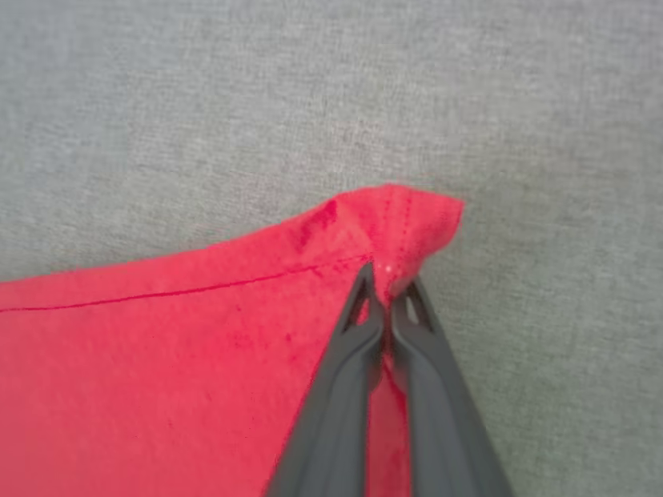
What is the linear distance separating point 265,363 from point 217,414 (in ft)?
0.095

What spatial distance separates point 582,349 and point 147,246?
0.573ft

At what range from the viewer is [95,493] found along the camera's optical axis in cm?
17.4

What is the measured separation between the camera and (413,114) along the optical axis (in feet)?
0.490

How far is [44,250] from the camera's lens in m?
0.193

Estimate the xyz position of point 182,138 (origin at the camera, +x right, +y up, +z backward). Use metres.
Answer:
(-0.064, 0.047, -0.177)

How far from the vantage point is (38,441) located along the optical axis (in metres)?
0.186

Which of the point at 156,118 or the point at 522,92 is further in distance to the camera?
the point at 156,118

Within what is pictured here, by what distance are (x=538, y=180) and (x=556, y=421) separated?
0.085m

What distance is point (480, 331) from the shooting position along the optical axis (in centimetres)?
13.4

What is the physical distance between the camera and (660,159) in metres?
0.123

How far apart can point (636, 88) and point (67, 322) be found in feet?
0.815

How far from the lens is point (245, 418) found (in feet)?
0.500

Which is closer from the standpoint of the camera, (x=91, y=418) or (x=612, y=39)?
(x=612, y=39)

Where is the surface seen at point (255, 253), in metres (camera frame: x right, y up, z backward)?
(-0.029, -0.002, -0.157)

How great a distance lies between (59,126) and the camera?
0.650 feet

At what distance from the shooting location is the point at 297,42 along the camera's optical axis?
0.168m

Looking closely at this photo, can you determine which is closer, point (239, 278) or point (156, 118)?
point (239, 278)

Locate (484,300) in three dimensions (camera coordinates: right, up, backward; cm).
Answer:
(5.4, -1.9, -13.4)

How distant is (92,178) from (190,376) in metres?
0.101

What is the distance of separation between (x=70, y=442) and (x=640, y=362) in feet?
0.754
